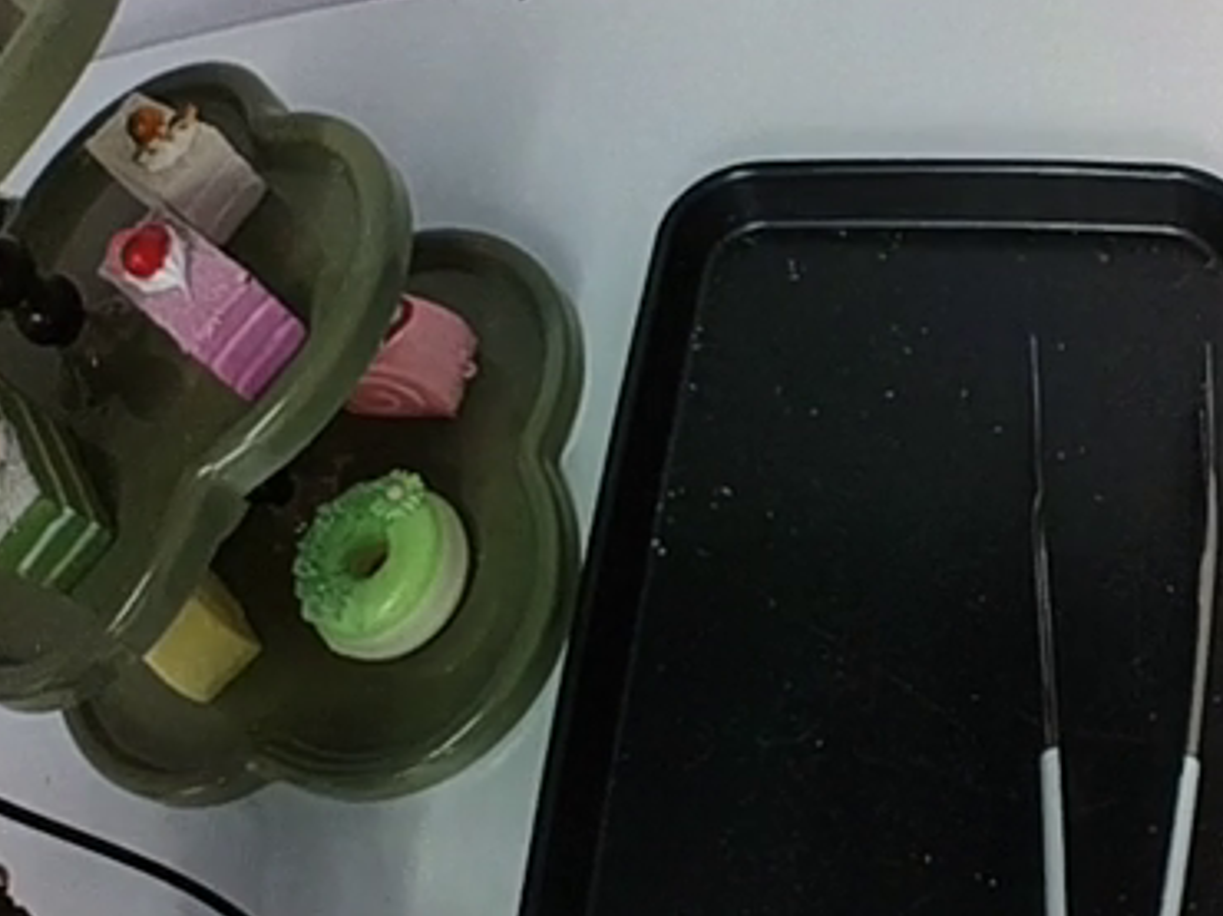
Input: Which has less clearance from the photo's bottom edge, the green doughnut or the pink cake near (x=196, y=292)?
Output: The green doughnut.
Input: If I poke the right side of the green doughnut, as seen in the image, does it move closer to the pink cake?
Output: Yes.
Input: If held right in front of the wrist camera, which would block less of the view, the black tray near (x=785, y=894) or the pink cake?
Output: The pink cake.
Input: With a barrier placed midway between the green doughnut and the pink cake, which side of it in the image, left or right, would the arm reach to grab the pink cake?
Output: Left.
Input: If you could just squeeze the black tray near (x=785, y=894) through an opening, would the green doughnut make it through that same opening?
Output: Yes.
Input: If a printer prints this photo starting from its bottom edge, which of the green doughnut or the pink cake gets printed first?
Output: The green doughnut.
